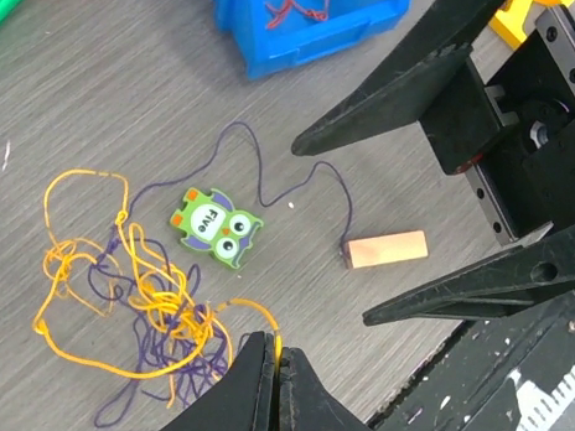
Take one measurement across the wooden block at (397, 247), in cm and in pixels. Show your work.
Actual span ≈ 7.5 cm
Edges: (347, 255), (425, 243)
Span in the image = √((425 − 347)² + (255 − 243)²) = 79 px
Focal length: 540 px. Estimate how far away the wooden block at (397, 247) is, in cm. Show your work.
Depth = focal length × actual span / span in the image = 540 × 7.5 / 79 = 51.3 cm
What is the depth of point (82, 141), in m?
0.450
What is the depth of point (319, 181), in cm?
49.5
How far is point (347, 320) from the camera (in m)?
0.488
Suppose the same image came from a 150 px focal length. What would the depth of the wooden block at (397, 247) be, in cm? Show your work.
Depth = focal length × actual span / span in the image = 150 × 7.5 / 79 = 14.2 cm
